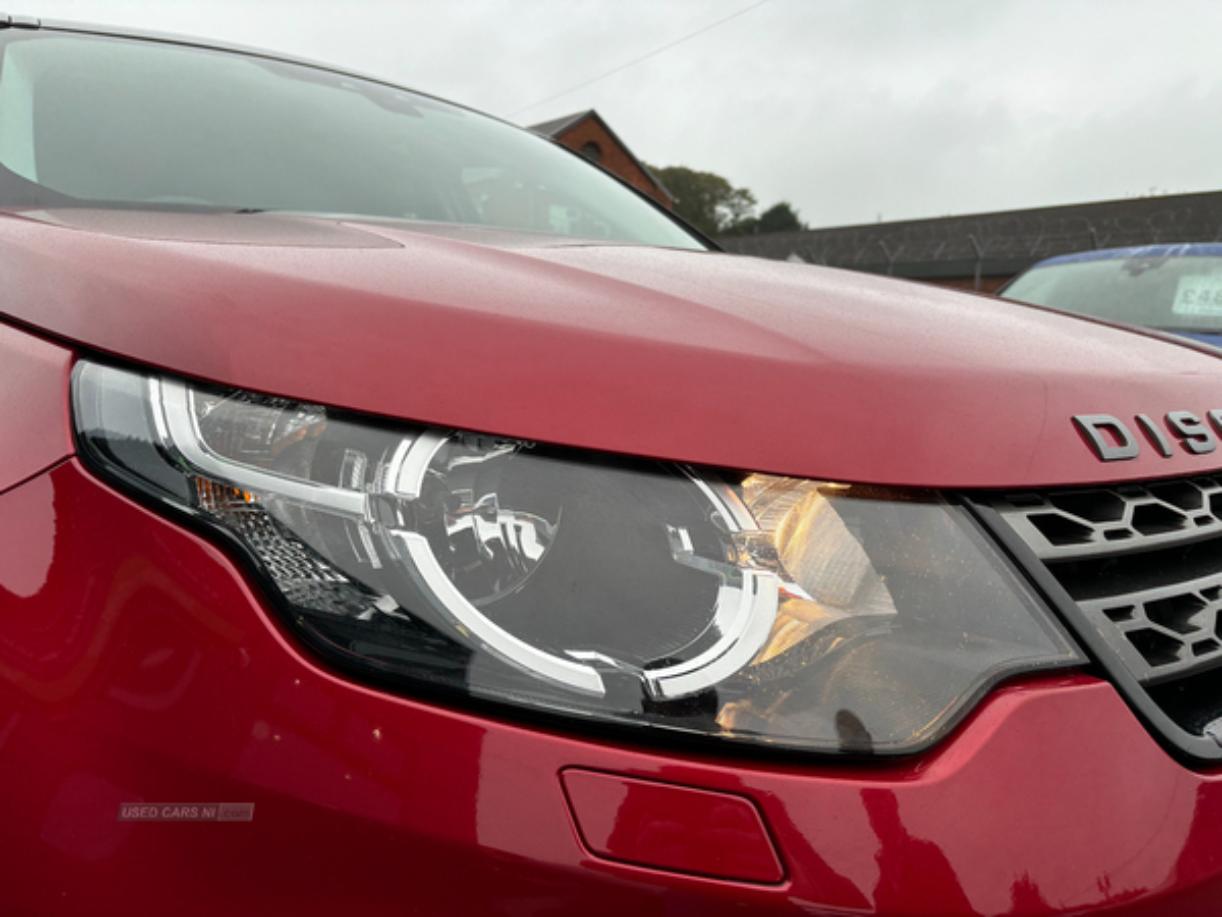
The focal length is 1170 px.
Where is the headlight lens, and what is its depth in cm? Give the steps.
Position in the image: (587, 567)
Opposite edges: (90, 453), (1068, 665)
Span in the image = √((1068 - 90)² + (665 - 453)²) = 1001 px
Real span ≈ 53.7 cm
Depth = focal length × real span / span in the image = 1170 × 53.7 / 1001 = 62.8 cm
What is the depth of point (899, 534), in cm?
63.5
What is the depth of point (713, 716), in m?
0.60
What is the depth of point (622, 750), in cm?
58.2
